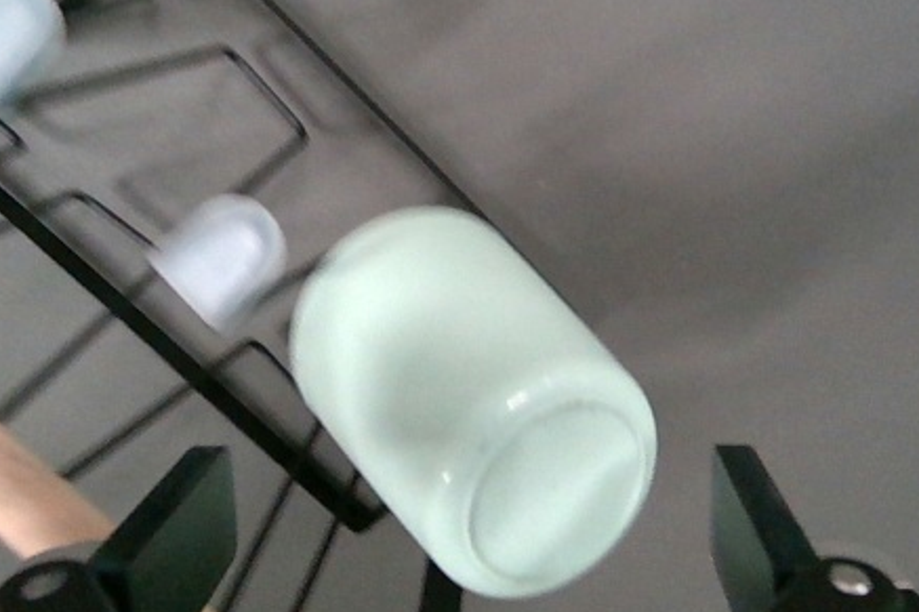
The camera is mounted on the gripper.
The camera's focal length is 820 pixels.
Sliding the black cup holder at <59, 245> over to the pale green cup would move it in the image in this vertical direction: down.
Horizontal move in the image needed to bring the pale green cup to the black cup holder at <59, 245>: left.
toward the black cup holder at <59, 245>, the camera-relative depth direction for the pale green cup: farther
